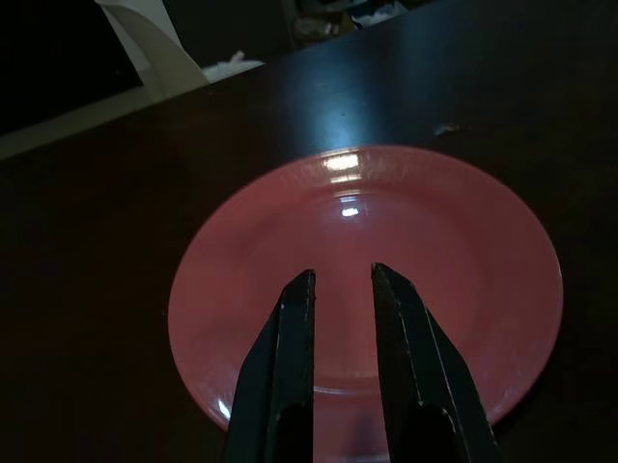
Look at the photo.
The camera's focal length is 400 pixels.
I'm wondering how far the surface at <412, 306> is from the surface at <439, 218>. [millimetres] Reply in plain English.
The actual distance between the surface at <439, 218> and the surface at <412, 306> is close to 171 mm.
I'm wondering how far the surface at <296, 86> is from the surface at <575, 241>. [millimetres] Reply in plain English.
The actual distance between the surface at <575, 241> and the surface at <296, 86> is close to 310 mm.
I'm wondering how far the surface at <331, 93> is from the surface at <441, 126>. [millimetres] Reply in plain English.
The actual distance between the surface at <441, 126> and the surface at <331, 93> is close to 128 mm.
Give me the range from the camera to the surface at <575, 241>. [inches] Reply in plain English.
In camera coordinates, the surface at <575, 241> has a depth of 8.9 in.
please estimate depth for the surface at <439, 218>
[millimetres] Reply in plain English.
The surface at <439, 218> lies at roughly 245 mm from the camera.
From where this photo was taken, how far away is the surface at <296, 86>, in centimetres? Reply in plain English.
Looking through the camera, the surface at <296, 86> is about 43.0 cm away.
